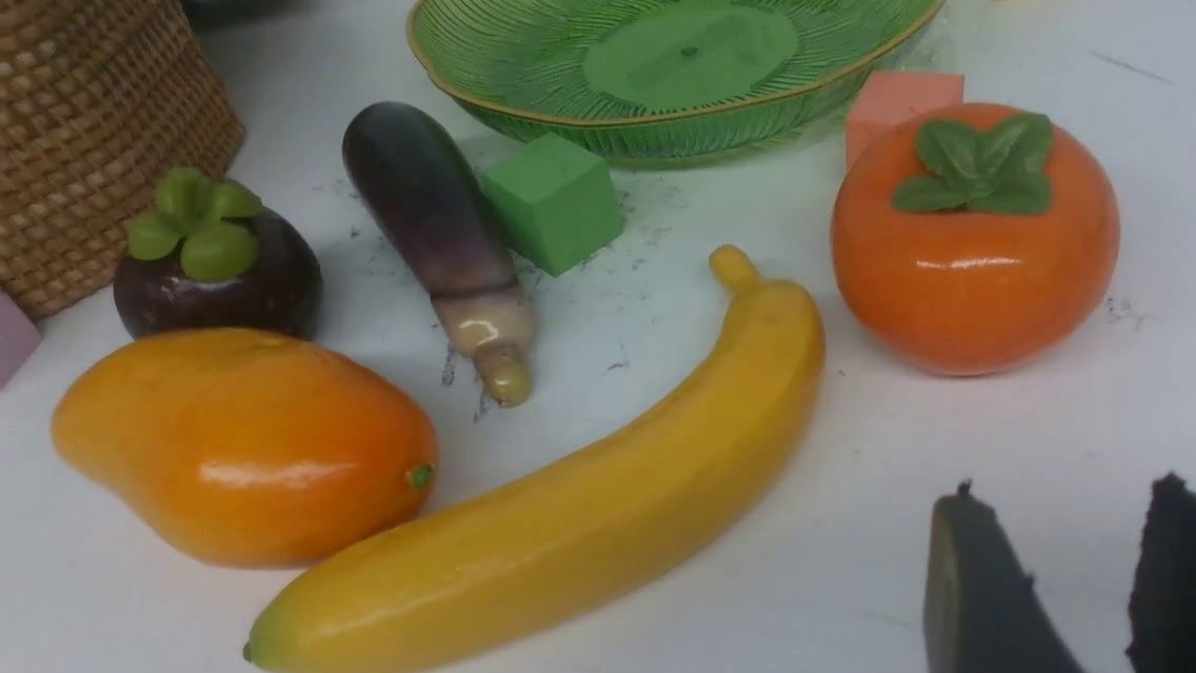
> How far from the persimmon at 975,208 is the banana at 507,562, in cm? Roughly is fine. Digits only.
15
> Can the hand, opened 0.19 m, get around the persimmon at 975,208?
yes
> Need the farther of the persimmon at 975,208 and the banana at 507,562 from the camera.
persimmon
